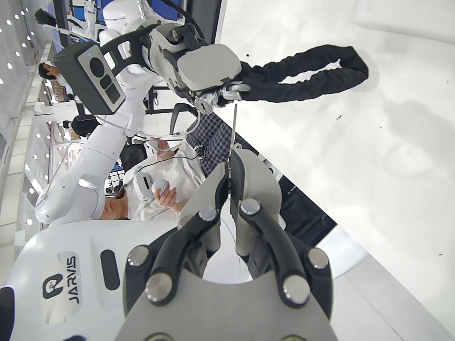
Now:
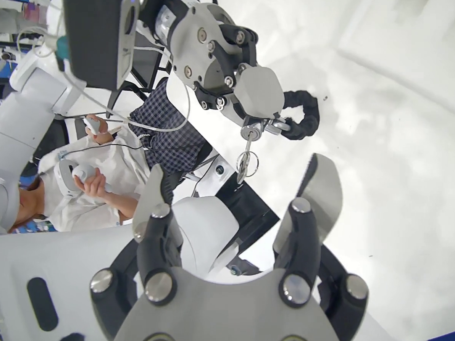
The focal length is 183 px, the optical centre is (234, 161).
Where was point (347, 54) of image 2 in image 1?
[369, 25]
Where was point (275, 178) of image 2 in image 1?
[315, 171]
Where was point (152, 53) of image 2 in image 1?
hidden
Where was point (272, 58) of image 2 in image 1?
[295, 51]
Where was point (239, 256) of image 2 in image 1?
hidden
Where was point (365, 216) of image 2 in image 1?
[426, 205]
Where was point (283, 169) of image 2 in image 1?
[322, 160]
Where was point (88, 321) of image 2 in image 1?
hidden
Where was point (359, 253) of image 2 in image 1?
[425, 251]
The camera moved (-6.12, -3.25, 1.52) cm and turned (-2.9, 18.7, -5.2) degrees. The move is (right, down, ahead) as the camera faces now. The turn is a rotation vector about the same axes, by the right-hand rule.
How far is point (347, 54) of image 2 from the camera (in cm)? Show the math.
Match in image 1: (369, 25)
Lens distortion: too large to triangulate
Estimated depth: about 32.6 cm
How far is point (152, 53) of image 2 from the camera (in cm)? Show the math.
Match in image 1: hidden, so can't triangulate
Estimated depth: about 99.4 cm
